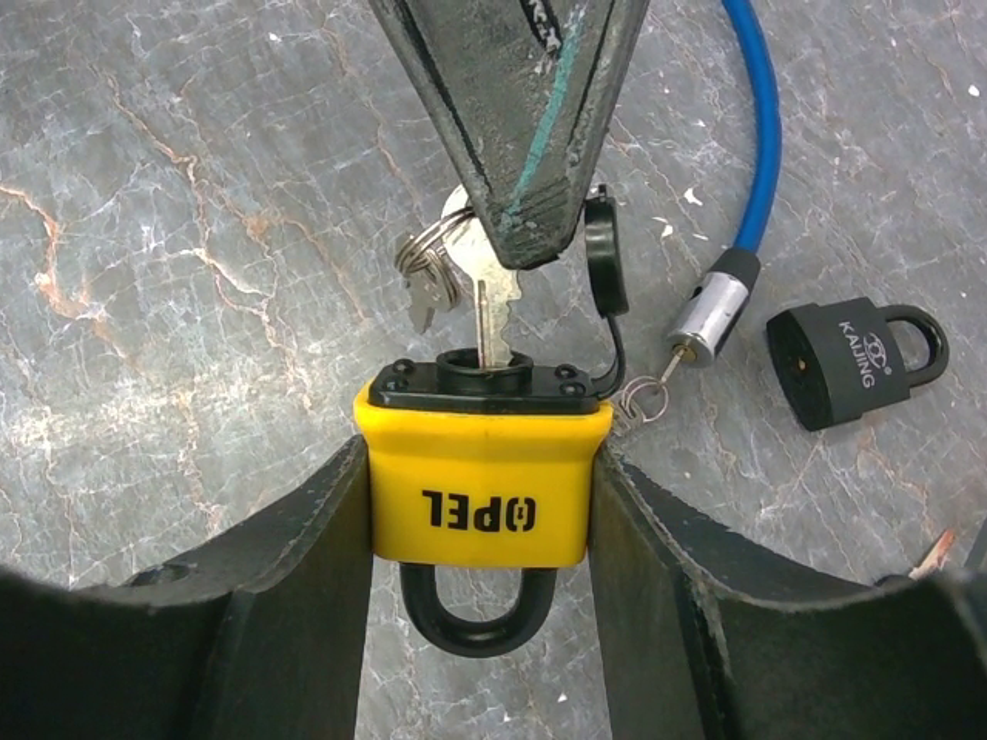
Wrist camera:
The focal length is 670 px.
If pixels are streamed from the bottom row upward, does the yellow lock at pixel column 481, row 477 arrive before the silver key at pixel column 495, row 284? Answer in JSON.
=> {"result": "yes"}
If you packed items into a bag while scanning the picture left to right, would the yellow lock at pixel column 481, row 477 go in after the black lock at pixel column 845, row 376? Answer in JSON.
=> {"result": "no"}
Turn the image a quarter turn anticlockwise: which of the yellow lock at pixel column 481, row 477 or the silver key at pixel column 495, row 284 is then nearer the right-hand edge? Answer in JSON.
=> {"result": "the yellow lock"}
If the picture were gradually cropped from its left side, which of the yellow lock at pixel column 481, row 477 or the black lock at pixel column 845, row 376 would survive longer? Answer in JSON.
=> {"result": "the black lock"}
